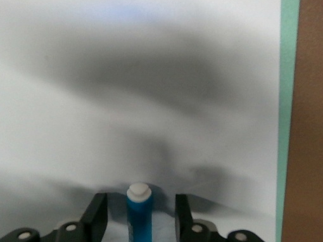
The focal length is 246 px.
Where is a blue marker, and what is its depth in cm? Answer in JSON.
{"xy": [138, 232], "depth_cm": 15.2}
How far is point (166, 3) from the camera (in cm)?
12.2
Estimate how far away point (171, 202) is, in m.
0.160
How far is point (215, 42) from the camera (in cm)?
12.7
